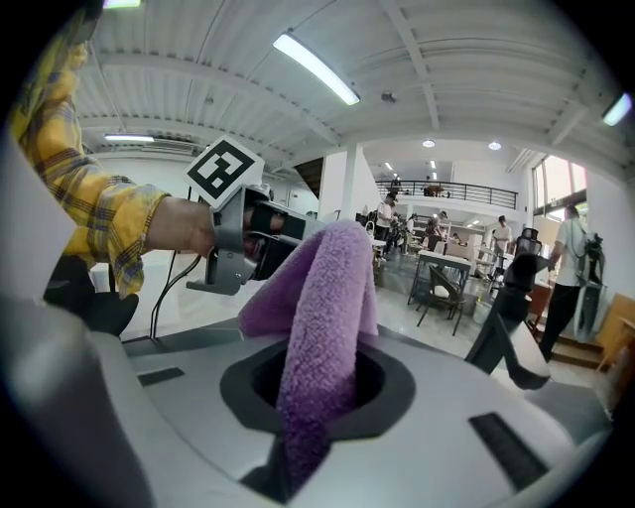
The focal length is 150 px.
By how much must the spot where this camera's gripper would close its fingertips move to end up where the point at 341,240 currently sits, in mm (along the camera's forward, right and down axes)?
(-32, 17, -60)

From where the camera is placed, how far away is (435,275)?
1.37 metres

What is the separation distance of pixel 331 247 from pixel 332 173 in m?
3.93

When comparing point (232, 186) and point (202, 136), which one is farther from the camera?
point (202, 136)

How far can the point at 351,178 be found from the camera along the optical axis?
2625mm

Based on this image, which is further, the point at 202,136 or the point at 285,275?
the point at 202,136

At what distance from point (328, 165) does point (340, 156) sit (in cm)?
46.1

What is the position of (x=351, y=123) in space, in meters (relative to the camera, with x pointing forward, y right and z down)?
(2.190, 0.558, -2.386)

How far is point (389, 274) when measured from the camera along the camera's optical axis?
8.069 feet

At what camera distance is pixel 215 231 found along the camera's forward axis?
125 mm

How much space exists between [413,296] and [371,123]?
3.00 m

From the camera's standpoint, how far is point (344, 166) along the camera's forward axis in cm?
354.3

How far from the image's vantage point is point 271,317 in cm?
9.5

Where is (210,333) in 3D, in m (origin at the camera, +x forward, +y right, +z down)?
(0.199, -0.183, 0.132)

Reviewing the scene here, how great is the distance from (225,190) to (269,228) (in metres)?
0.06

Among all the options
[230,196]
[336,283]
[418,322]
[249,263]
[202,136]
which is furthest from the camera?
[202,136]

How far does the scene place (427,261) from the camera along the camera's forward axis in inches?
68.56

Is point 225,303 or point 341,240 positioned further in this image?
point 225,303

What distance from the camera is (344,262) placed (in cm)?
7.2

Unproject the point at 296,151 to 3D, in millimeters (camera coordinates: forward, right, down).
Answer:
(3578, -675, -2803)

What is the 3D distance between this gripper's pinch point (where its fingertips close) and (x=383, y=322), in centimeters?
168.7

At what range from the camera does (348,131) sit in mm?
2461

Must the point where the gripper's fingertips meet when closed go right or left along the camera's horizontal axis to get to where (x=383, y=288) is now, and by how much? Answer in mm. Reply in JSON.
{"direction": "right", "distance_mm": 1096}

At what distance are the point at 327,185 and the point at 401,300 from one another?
2955 millimetres

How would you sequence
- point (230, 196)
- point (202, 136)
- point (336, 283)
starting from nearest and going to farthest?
1. point (336, 283)
2. point (230, 196)
3. point (202, 136)

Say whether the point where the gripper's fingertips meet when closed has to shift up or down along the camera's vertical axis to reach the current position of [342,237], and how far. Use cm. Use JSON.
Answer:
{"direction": "up", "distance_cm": 6.1}

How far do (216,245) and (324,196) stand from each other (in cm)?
365.0
